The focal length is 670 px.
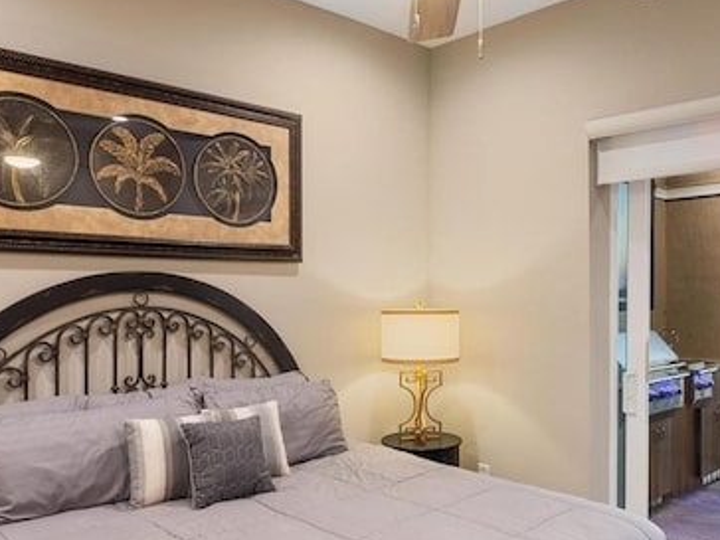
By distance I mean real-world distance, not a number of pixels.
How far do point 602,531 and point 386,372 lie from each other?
6.77ft

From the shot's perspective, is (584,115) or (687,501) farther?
(687,501)

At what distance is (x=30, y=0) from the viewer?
2.84 meters

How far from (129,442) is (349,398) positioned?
1.52 metres

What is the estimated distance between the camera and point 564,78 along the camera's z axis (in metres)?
3.45

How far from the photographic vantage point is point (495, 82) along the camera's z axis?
12.5 feet

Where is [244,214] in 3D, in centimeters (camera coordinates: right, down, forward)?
(-56, -27, 338)

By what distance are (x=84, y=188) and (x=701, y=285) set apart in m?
4.91

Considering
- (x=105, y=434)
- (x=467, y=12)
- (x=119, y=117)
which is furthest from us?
(x=467, y=12)

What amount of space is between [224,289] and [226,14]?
1.34 meters

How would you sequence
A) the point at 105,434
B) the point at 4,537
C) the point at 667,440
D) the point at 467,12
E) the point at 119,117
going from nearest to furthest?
the point at 4,537, the point at 105,434, the point at 119,117, the point at 467,12, the point at 667,440

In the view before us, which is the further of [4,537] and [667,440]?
[667,440]

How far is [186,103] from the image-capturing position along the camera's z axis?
10.6 ft

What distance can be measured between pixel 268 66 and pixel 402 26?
2.82 feet

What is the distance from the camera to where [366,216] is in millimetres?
3892

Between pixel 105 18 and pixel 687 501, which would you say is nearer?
pixel 105 18

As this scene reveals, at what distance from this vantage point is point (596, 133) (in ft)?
10.8

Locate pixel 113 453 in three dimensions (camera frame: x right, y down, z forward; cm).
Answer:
(-87, 66, 246)

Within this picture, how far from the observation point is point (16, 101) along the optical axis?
2.77 m

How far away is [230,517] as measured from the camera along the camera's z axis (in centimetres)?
228

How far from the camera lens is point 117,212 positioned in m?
3.00

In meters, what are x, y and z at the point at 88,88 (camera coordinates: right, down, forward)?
(-1.11, -0.75, 2.94)

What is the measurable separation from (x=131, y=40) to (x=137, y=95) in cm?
25
